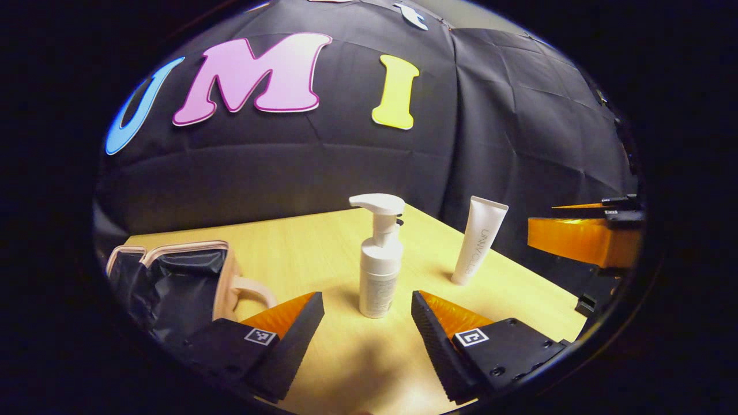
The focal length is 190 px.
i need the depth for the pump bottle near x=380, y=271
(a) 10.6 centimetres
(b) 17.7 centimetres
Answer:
b
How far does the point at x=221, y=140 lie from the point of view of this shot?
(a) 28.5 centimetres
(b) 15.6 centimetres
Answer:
a
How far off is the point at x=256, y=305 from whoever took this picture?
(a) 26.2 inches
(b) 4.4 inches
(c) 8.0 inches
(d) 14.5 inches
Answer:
c
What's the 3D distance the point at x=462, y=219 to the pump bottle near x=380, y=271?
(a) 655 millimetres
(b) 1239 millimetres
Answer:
a
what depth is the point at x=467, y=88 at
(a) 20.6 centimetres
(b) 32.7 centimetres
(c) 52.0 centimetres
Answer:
c
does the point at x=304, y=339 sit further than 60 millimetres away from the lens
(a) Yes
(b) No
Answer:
a
